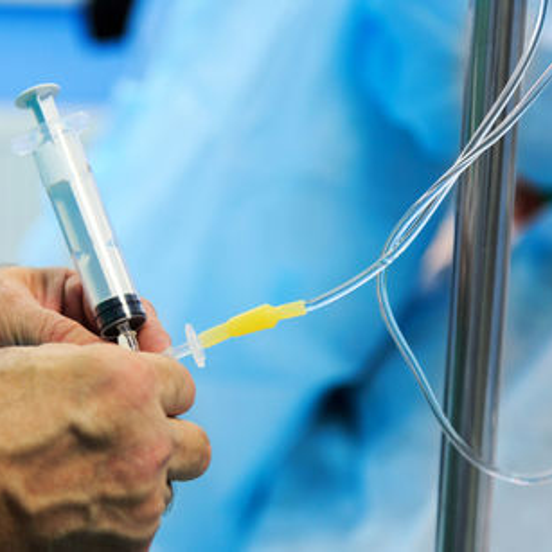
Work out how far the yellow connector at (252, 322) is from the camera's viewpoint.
approximately 63.2 cm

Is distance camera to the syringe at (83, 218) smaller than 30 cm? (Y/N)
N

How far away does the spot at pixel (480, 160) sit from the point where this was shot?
approximately 64.0 cm

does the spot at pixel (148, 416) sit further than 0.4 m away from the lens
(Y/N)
Y

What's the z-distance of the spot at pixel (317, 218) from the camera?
approximately 95.6 cm

